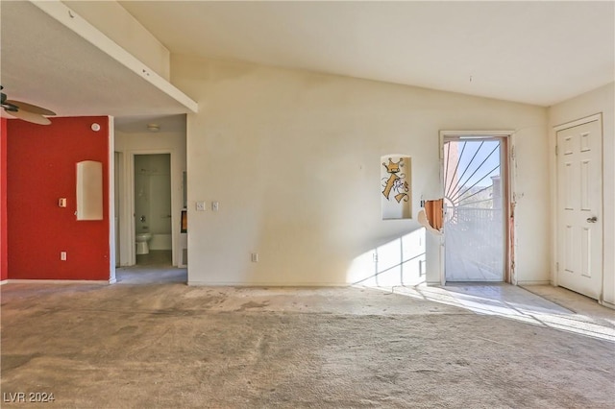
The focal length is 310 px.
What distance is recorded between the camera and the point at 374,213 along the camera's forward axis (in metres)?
4.28

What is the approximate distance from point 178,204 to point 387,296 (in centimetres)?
386

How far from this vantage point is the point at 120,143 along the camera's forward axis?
5609 millimetres

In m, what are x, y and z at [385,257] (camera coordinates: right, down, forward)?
(1.06, 0.72, 4.27)

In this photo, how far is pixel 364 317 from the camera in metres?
3.16

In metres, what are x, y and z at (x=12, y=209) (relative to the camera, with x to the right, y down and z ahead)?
(-4.32, 0.08, 4.61)

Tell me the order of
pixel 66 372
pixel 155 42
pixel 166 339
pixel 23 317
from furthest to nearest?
pixel 155 42, pixel 23 317, pixel 166 339, pixel 66 372

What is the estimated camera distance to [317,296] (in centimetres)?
388

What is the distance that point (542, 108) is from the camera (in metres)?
4.20

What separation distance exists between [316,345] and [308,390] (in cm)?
60

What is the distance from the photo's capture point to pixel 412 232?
14.0 feet

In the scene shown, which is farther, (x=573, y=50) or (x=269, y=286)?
(x=269, y=286)

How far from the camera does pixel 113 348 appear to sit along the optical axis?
2541mm

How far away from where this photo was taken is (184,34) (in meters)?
3.70

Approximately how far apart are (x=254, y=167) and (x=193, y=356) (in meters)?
2.56

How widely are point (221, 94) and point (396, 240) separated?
123 inches

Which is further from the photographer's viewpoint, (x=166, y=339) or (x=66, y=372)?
(x=166, y=339)

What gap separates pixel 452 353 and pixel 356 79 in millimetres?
3419

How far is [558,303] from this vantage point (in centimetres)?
350

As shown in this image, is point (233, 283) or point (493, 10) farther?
point (233, 283)

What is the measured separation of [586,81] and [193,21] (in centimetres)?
420

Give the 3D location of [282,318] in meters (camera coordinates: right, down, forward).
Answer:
(-0.24, 1.14, 3.14)

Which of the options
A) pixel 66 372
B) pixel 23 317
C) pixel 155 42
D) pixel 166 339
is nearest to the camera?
pixel 66 372
